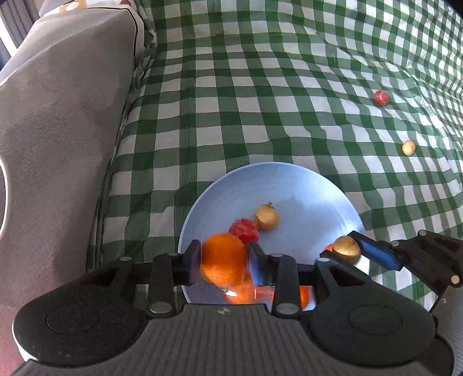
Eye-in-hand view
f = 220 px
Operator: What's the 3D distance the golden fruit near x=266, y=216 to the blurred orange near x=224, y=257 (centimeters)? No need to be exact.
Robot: ~9 centimeters
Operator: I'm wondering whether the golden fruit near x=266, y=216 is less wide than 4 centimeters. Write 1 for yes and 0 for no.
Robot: 1
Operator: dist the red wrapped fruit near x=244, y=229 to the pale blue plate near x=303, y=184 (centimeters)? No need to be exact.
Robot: ~9 centimeters
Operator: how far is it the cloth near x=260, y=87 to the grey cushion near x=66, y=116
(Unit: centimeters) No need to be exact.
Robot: ~29 centimeters
